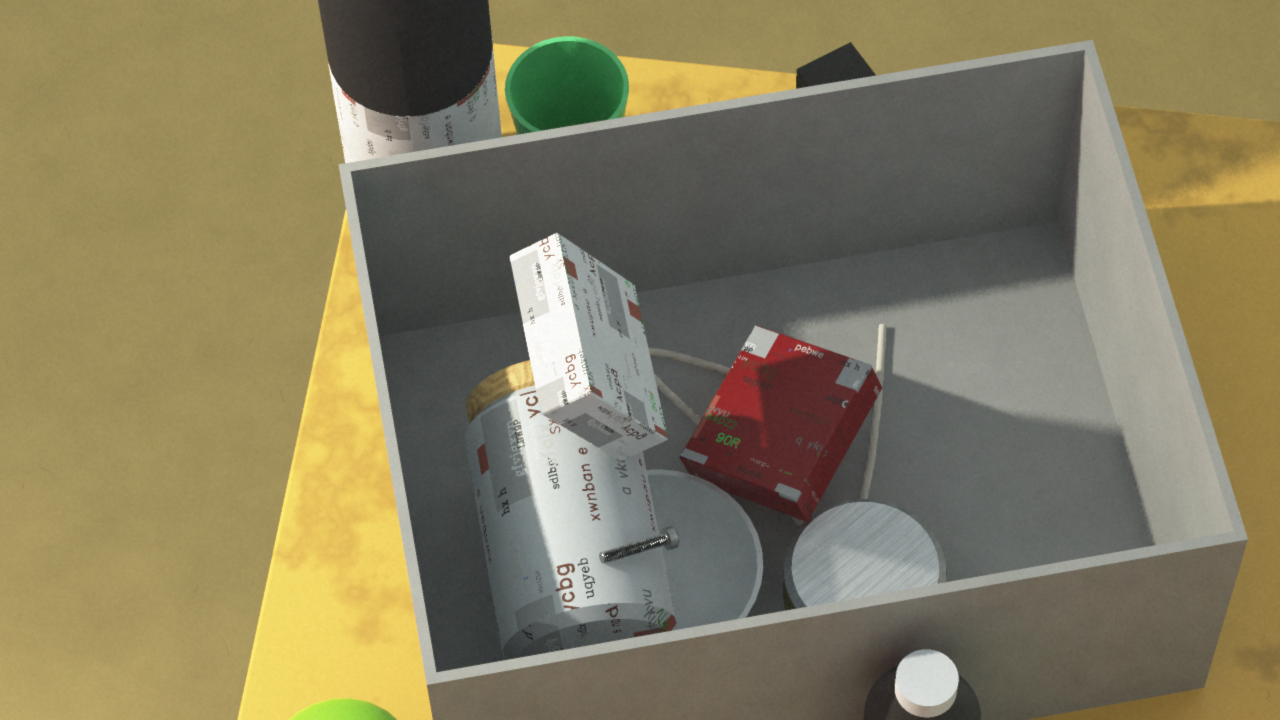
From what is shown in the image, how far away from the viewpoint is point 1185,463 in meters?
1.713

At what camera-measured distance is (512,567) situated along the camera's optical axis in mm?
1702

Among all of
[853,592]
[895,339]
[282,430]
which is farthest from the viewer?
[282,430]

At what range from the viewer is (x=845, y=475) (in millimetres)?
1846

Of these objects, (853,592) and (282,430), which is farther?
(282,430)

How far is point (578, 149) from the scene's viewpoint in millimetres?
1773

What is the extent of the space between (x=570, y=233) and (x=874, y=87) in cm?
18.9

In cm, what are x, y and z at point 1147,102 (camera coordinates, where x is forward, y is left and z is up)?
(273.0, -40.8, 20.7)

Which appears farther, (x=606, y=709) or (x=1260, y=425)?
(x=1260, y=425)

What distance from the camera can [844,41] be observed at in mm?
2766

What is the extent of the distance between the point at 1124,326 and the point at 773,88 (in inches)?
11.40

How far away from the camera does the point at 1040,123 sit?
183.4cm

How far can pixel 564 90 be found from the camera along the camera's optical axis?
1930 mm

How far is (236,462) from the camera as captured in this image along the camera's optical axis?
2.580 meters

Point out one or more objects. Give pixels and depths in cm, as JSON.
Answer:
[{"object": "jar", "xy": [559, 526], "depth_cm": 169.6}, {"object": "bolt", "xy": [643, 545], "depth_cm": 169.4}]

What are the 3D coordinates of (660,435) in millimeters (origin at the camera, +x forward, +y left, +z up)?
(1707, -10, -38)

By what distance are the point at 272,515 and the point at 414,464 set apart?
0.721 meters

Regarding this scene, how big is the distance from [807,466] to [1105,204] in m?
0.211
